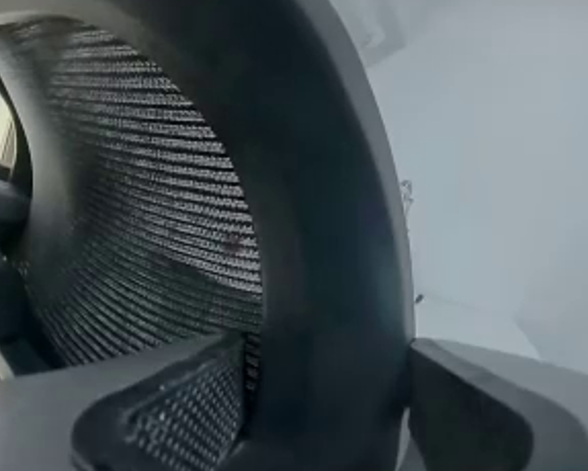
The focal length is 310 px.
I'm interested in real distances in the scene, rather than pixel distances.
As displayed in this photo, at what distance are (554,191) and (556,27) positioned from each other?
0.755 m

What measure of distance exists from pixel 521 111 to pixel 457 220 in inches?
20.69

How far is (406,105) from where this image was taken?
1232 mm

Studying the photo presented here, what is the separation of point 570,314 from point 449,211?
2.031 ft

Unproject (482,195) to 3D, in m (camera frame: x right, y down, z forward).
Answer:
(0.733, -0.143, 1.068)

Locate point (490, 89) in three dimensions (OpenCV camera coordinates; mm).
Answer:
(816, -600, 1044)

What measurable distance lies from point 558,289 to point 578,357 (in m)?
0.281

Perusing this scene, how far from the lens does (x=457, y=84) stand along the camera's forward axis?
3.661ft

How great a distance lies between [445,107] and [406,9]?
59.9 cm

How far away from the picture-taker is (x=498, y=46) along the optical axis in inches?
39.94

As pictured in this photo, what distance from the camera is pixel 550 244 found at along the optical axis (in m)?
0.935

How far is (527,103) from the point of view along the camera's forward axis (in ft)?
3.176

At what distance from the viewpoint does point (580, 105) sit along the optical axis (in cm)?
85.4

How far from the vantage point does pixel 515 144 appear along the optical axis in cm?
100.0

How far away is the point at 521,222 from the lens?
992 mm

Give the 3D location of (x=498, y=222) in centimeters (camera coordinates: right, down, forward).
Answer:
(78.0, -3.5, 103.5)

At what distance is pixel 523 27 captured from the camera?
3.122 ft
